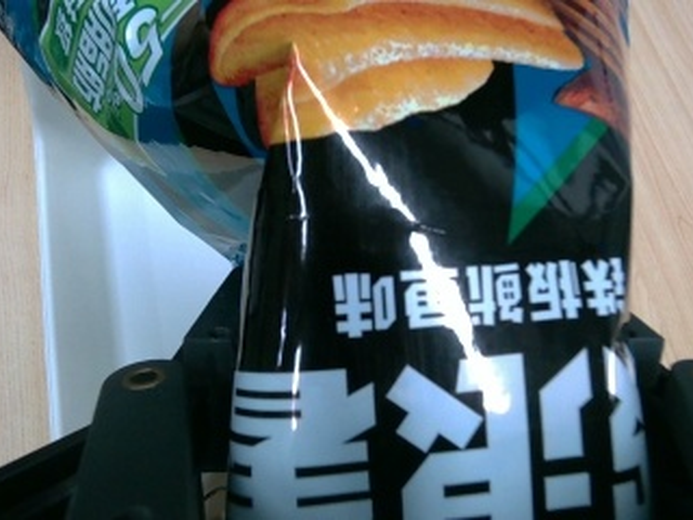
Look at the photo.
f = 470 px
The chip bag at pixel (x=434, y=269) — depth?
5.7 cm
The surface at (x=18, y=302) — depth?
21.1 cm
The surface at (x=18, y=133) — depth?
23.6 cm
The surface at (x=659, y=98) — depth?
32.4 cm
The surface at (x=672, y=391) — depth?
7.1 cm
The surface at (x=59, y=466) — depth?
7.4 cm
